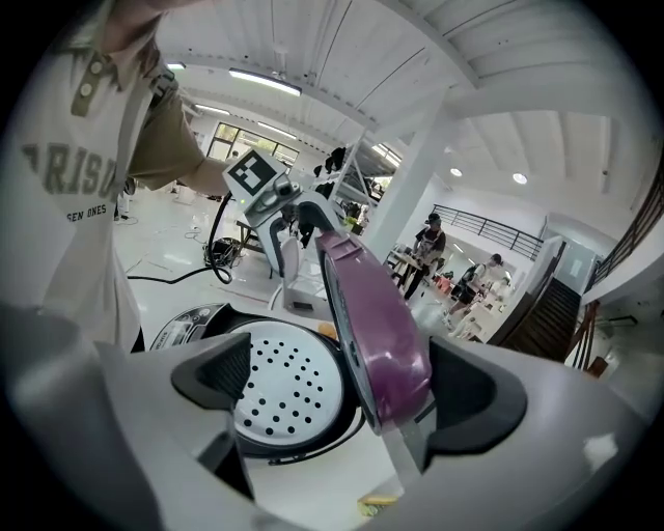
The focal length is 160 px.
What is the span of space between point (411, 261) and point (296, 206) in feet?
7.97

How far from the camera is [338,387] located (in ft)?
0.79

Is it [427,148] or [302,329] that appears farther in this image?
[427,148]

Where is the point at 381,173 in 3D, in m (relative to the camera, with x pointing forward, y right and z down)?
(1.730, 0.536, -1.083)

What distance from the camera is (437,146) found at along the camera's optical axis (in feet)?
3.51

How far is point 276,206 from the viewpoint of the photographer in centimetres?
22.5

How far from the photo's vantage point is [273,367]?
25.7cm

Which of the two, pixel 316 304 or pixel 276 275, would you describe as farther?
pixel 276 275

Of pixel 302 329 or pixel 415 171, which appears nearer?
pixel 302 329

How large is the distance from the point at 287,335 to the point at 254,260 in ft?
7.18

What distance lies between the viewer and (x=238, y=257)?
204.8 centimetres

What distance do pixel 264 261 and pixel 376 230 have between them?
1.77 metres

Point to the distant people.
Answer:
(432, 243)

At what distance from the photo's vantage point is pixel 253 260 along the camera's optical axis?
7.119 ft

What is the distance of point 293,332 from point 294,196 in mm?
280

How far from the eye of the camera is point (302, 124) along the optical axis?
3.23 m

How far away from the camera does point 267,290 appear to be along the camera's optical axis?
176.7 cm

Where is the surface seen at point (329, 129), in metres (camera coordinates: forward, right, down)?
(3.084, -0.198, -3.199)
